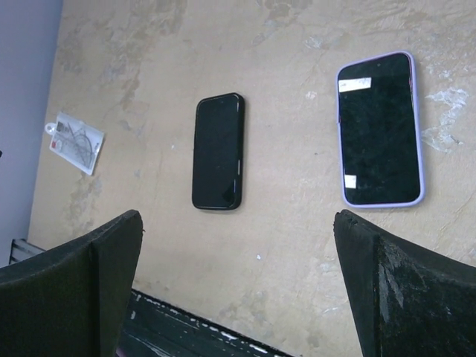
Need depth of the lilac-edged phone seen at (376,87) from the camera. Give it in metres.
0.317 m
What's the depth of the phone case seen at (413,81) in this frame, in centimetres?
29.8 cm
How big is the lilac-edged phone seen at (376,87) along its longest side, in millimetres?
150 mm
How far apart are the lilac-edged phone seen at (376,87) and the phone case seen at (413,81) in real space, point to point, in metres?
0.033 m
